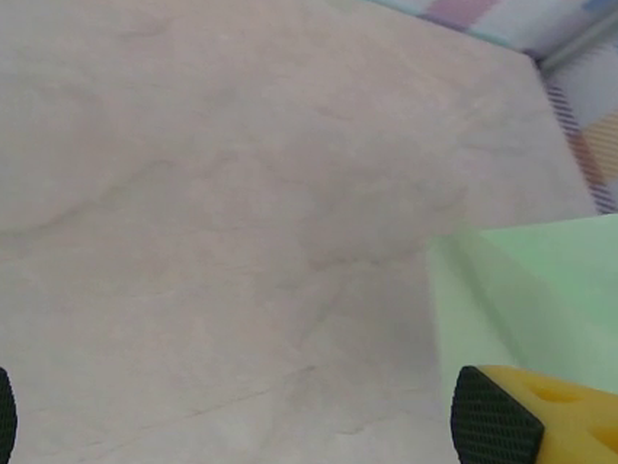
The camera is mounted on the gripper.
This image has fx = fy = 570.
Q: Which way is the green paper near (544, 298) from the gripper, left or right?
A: right
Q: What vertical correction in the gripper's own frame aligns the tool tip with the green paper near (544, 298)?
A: 9.4 centimeters down
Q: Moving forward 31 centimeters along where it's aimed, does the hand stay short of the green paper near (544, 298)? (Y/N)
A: N
